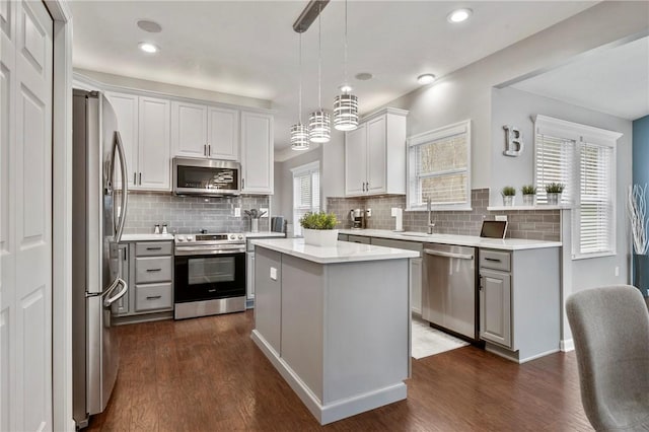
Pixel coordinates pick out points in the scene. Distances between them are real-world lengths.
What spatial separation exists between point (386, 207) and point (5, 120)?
4.56 meters

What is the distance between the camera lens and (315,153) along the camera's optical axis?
727 centimetres

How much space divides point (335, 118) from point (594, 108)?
14.8 feet

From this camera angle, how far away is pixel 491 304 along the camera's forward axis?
2.89 meters

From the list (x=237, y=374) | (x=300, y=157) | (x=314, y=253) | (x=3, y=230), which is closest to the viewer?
(x=3, y=230)

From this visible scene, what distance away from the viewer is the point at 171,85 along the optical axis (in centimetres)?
454

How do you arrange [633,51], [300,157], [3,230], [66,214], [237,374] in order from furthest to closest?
[300,157], [633,51], [237,374], [66,214], [3,230]

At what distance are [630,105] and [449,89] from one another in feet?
9.40

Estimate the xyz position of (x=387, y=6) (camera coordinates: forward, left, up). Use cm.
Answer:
(284, -52, 173)

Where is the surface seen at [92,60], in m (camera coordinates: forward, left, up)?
(3.82, 2.57, 1.73)

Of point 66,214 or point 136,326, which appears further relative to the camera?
point 136,326

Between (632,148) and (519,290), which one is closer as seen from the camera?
(519,290)

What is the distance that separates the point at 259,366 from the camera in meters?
2.66

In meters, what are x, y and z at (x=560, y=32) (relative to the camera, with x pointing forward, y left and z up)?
(3.05, -2.09, 1.62)

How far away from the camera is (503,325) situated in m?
2.78

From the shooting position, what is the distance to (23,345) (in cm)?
134

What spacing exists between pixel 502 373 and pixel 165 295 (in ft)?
11.1

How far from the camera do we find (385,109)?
15.4 ft

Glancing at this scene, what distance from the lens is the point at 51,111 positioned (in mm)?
1625

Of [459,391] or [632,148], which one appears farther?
[632,148]

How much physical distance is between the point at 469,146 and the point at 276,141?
5120 millimetres

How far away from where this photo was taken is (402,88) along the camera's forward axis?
469 centimetres

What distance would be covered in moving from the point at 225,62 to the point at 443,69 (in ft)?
8.27
